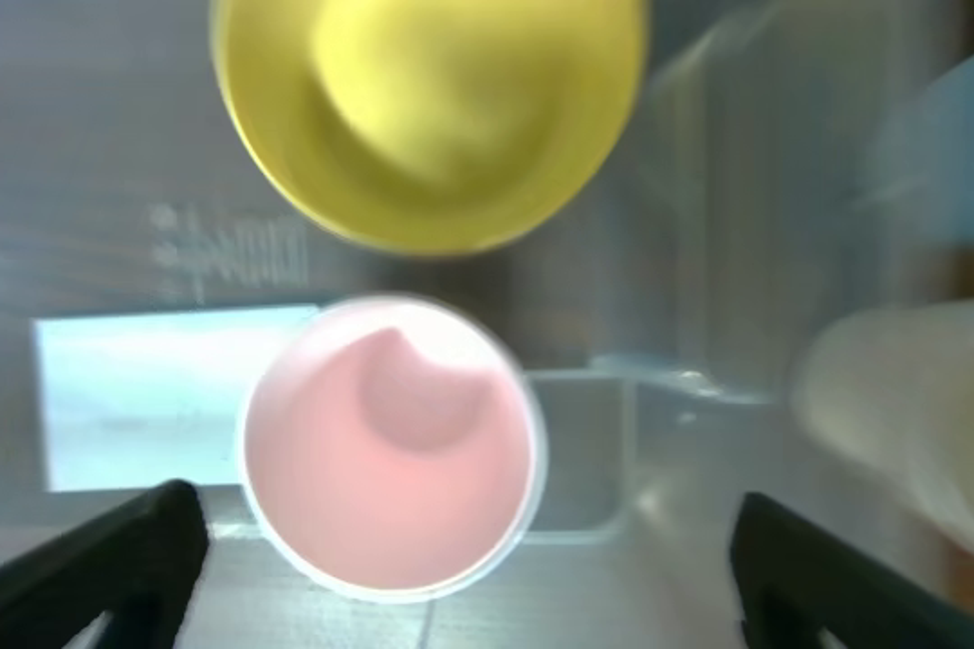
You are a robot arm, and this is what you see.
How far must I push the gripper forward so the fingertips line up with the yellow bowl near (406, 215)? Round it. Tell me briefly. 12 centimeters or so.
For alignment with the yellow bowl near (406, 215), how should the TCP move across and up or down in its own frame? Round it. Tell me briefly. You'd move 2 centimeters to the left and 2 centimeters up.
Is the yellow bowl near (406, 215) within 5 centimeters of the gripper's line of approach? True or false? True
